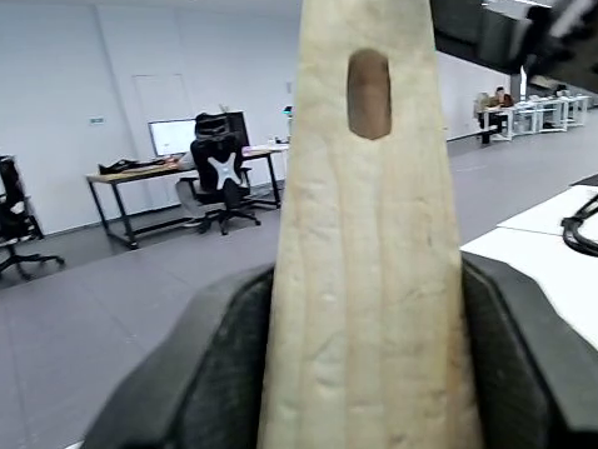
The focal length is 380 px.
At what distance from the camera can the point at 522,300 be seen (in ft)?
0.200

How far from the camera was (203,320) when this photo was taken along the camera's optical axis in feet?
0.219

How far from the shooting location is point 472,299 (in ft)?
0.227

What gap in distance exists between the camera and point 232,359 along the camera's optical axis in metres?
0.064

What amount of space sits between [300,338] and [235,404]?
16mm

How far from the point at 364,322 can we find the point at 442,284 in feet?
0.058

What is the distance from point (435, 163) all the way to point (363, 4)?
0.046 m

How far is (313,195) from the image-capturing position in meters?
0.083

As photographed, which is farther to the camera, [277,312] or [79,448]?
[277,312]

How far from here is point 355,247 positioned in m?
0.077

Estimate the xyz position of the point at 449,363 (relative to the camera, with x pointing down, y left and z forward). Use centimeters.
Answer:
(2.6, -2.8, 6.6)

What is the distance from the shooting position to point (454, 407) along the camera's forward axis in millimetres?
64

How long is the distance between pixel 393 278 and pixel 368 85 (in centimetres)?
4.9

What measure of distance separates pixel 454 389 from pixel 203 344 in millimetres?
45

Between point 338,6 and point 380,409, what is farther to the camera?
point 338,6

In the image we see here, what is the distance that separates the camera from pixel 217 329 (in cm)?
6.3

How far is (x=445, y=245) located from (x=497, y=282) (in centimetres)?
1.3

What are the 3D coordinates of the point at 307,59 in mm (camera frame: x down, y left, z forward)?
(-39, -2, 94)

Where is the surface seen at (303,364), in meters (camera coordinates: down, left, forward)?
(0.026, -0.001, 0.069)

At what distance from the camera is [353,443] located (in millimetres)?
63
